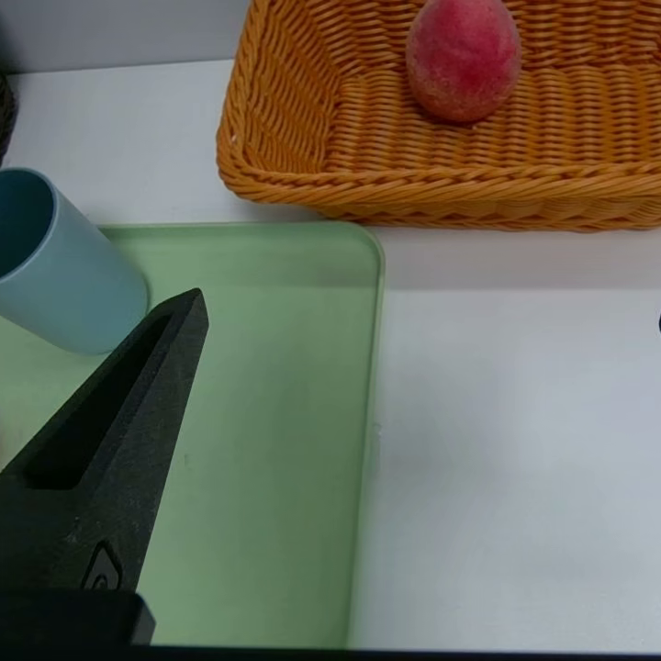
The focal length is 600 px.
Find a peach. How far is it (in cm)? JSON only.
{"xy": [463, 33], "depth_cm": 33.4}
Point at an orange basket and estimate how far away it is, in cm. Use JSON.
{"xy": [655, 120], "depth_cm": 37.6}
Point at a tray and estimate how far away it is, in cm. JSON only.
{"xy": [251, 554], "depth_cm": 31.7}
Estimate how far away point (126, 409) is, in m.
0.085
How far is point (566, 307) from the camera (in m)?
0.351
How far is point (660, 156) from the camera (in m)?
0.367
